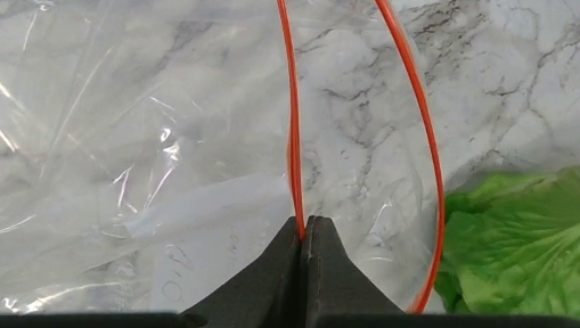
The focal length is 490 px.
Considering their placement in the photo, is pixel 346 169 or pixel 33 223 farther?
pixel 346 169

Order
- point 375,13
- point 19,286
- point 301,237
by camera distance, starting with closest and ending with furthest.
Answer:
point 301,237
point 19,286
point 375,13

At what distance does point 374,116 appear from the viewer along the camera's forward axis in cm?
29.4

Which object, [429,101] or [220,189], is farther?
[429,101]

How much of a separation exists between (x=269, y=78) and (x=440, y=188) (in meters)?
0.128

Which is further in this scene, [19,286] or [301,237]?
[19,286]

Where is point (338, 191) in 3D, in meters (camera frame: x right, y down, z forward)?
(0.029, 0.016, 0.290)

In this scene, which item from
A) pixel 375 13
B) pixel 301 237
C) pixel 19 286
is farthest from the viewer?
pixel 375 13

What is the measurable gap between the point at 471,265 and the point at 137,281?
0.584 ft

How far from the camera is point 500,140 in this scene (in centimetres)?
32.1

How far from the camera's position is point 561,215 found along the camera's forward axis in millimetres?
264

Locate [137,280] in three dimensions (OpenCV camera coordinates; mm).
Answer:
(-78, 60, 261)

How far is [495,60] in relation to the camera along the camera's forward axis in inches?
12.45

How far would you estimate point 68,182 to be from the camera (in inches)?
9.84

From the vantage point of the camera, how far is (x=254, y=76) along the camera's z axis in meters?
0.272

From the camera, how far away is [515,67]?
321mm

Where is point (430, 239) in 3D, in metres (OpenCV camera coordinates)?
(0.090, 0.048, 0.309)

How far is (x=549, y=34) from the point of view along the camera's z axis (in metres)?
0.328

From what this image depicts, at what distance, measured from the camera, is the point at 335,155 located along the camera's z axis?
28.8 cm

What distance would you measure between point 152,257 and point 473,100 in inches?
8.54

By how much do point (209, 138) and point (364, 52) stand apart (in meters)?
0.104

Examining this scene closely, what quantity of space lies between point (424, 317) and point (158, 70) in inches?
9.64

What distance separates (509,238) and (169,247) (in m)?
0.185
